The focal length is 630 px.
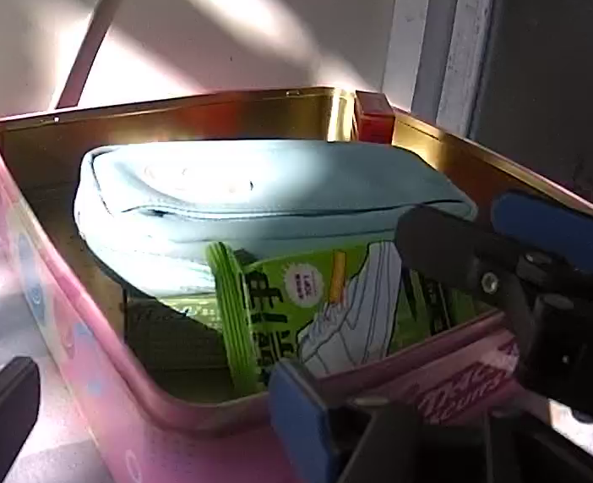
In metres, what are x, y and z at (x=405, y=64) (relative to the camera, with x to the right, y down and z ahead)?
(0.121, -0.184, 0.648)

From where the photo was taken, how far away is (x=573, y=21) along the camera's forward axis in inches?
21.44

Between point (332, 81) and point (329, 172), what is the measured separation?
30.2cm

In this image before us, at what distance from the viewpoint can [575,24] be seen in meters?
0.544

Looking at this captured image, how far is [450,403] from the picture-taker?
261mm

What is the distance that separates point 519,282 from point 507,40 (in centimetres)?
53.8

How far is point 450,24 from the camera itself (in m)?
0.632

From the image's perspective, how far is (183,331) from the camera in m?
0.278

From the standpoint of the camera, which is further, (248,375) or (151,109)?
(151,109)

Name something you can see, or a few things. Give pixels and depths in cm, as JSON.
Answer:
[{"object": "pink rectangular metal tin", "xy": [82, 348], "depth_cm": 23.1}, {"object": "soft pale-blue zipped fabric pouch", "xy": [236, 205], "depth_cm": 29.4}, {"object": "green packet", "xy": [304, 308], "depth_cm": 25.2}]

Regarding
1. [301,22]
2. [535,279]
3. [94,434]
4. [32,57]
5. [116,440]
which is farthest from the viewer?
[301,22]

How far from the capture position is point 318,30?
1.900 feet

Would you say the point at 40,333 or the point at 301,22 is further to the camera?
the point at 301,22

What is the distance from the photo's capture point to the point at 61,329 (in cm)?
25.7

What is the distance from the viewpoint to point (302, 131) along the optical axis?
54.7cm

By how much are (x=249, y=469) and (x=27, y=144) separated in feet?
1.003

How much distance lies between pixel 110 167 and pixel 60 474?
141 millimetres

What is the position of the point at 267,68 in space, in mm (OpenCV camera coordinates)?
(-23, -156, 558)
